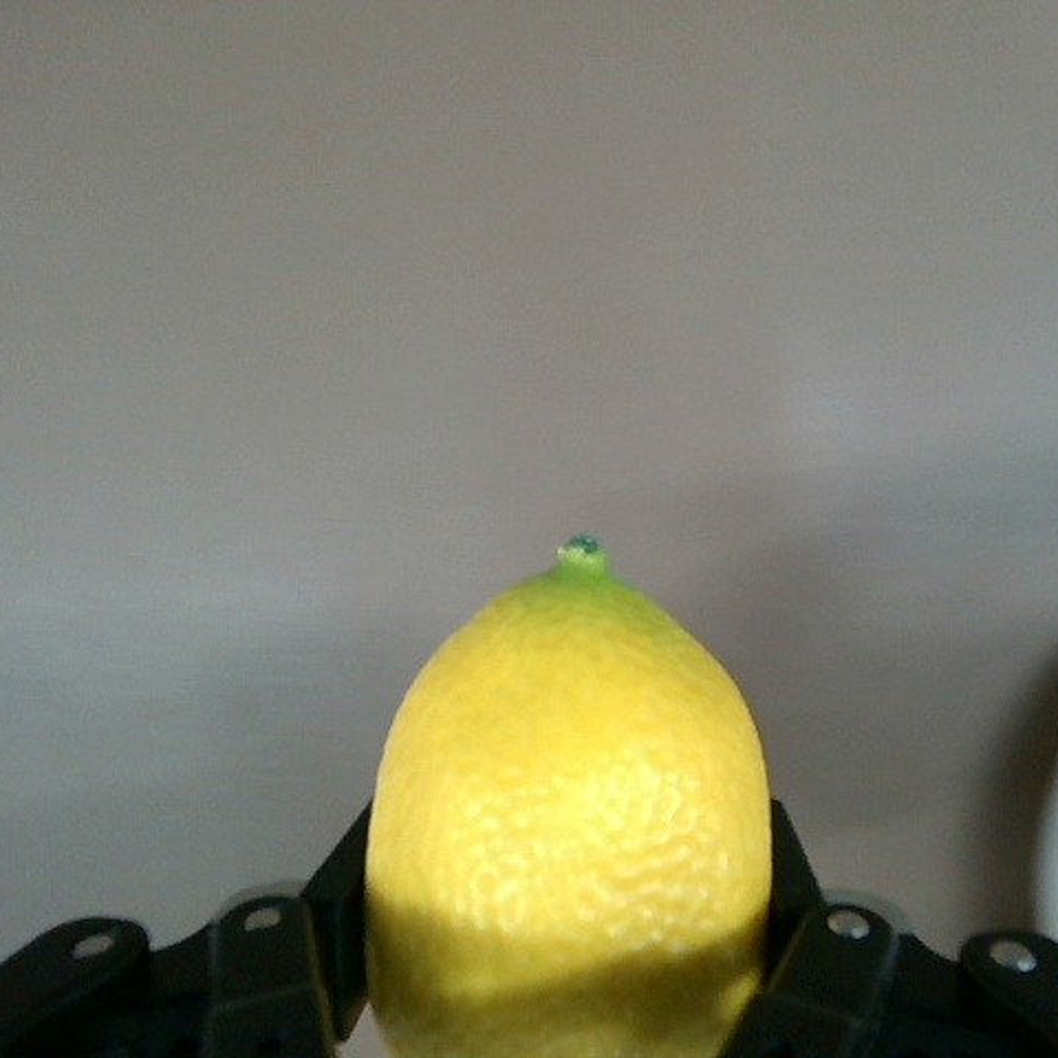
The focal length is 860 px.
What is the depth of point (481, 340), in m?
0.265
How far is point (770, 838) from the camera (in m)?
0.132
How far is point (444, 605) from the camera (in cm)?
26.2
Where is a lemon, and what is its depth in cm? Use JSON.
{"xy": [567, 865], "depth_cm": 11.6}
